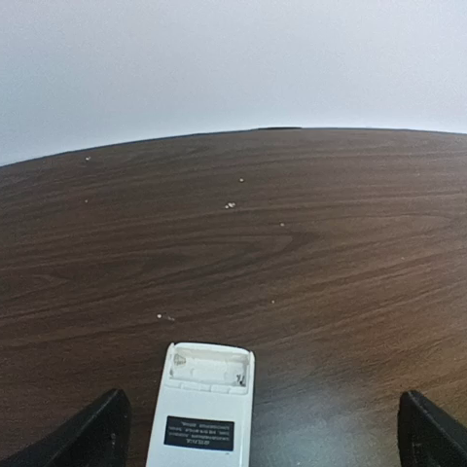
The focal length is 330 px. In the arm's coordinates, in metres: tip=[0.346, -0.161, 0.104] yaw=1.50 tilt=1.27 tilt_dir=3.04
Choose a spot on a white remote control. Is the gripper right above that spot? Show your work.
White remote control: pixel (202, 413)
Going straight down, the gripper lands at: (250, 457)
Gap right in the picture ≈ -0.027 m
Gap up in the picture ≈ 0.023 m
Picture right, in the arm's axes = (cos(yaw), sin(yaw)) = (cos(1.50), sin(1.50)) = (0.071, 0.997)
Picture up, in the arm's axes = (-sin(yaw), cos(yaw)) = (-0.997, 0.071)
Move = gap right × picture right + gap up × picture up = -0.027 × (0.071, 0.997) + 0.023 × (-0.997, 0.071) = (-0.025, -0.025) m
New position = tip + move = (0.346, -0.161) + (-0.025, -0.025) = (0.321, -0.186) m
Length of the move = √((-0.025)² + (-0.025)²) = 0.035 m
Lined up (within 0.02 m)? 0.035 ≥ 0.02, so no
